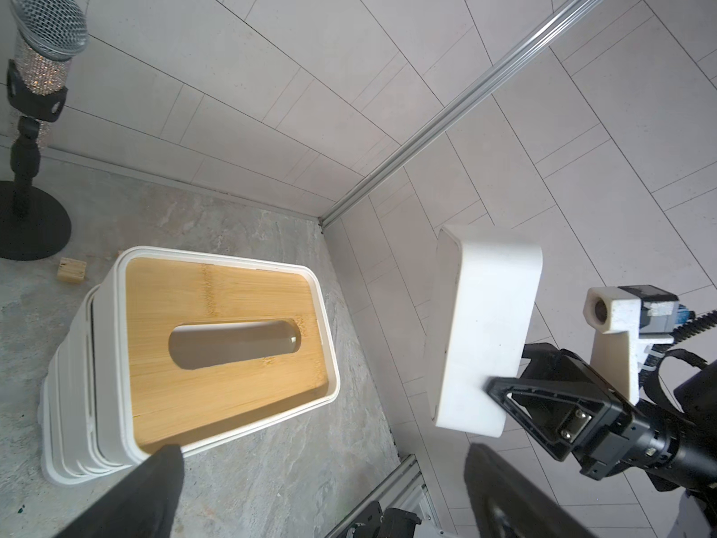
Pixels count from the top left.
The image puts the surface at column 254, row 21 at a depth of 45.3 cm.
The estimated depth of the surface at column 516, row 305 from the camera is 26.9 cm.
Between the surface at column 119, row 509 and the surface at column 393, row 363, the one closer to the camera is the surface at column 119, row 509.
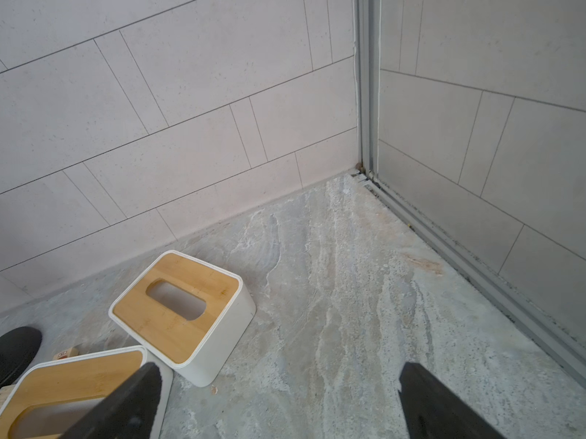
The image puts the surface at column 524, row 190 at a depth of 28.1 cm.
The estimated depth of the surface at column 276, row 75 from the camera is 45.1 cm.
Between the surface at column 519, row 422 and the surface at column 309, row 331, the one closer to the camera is the surface at column 519, row 422.
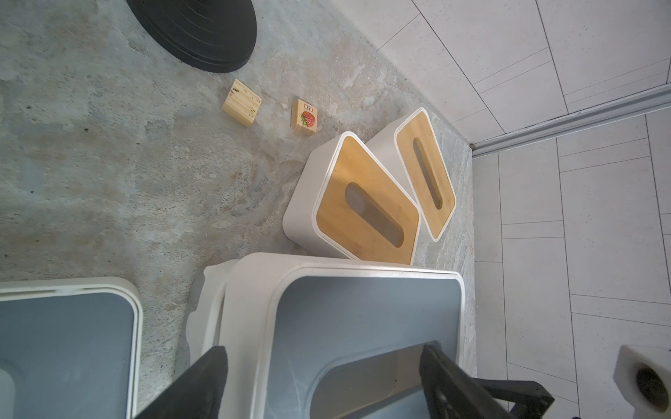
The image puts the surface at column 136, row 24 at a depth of 19.2 cm.
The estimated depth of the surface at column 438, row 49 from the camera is 42.5 cm.
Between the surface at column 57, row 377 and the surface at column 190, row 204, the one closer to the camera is the surface at column 57, row 377.
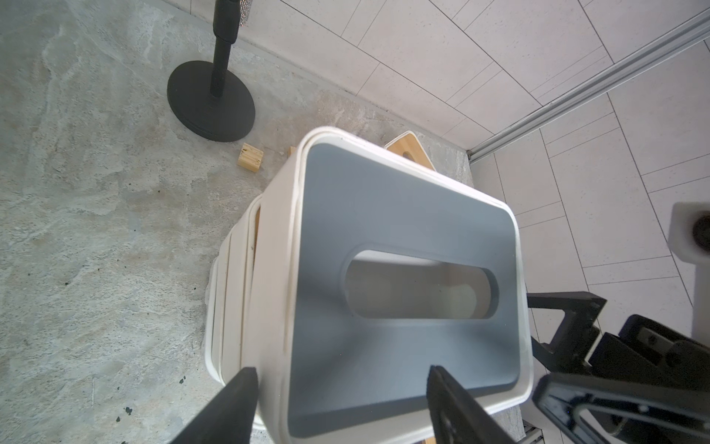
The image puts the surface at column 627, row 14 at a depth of 44.2 cm.
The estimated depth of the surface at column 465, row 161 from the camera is 74.7 cm.
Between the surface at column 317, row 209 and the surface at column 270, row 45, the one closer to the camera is the surface at column 317, row 209.
